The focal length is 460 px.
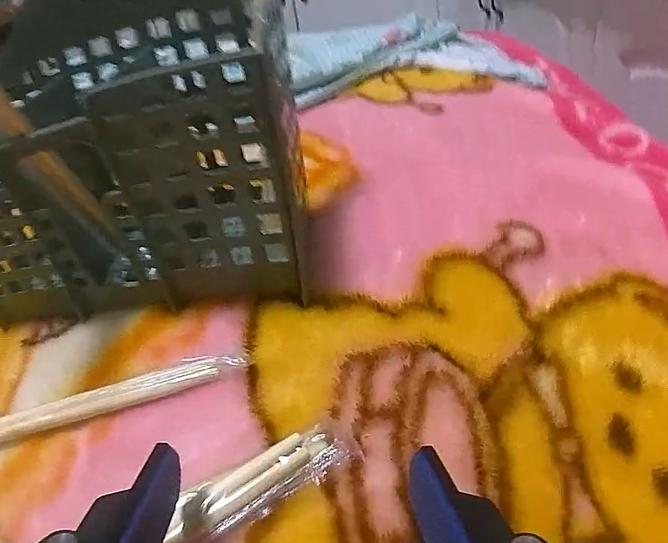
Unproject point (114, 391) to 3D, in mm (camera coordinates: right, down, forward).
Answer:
(-84, 44, 157)

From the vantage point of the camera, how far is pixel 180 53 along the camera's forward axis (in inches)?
7.20

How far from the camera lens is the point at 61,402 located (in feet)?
0.502

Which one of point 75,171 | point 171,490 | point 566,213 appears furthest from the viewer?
point 566,213

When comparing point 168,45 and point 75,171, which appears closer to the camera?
point 75,171

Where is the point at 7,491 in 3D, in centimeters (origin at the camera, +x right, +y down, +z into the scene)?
(-12.7, 8.2, 12.9)

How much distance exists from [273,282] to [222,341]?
0.105 ft

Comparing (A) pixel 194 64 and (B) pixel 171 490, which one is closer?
(B) pixel 171 490

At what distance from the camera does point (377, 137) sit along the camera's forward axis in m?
0.301

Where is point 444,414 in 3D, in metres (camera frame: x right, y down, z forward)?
(0.038, 0.047, 0.145)

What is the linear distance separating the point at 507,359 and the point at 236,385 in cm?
10.1

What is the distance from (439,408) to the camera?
0.483 ft

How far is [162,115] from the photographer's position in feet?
0.442

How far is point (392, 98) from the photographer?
1.166 feet

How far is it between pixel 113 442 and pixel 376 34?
0.432m

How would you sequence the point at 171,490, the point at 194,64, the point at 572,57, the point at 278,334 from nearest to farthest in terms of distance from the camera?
the point at 171,490, the point at 194,64, the point at 278,334, the point at 572,57

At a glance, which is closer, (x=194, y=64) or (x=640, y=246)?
(x=194, y=64)

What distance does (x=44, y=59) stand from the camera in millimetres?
176

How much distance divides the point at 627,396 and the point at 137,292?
207 millimetres

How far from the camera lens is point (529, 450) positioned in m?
0.131

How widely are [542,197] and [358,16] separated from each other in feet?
3.870

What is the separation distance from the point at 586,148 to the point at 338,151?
0.171 meters

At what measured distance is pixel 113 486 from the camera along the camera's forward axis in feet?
0.433
